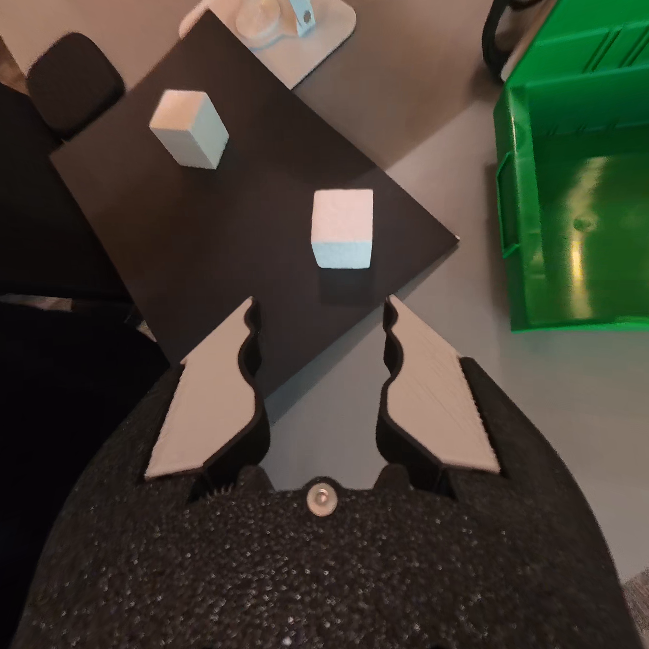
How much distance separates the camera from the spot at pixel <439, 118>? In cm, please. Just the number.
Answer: 28.5
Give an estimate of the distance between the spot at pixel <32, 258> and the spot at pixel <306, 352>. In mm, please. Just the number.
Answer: 278
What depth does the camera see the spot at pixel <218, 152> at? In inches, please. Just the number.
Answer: 12.3
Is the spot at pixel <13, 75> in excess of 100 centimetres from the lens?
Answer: yes
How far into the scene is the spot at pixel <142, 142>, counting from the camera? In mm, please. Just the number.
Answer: 342
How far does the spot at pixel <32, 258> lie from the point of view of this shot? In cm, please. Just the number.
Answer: 26.1
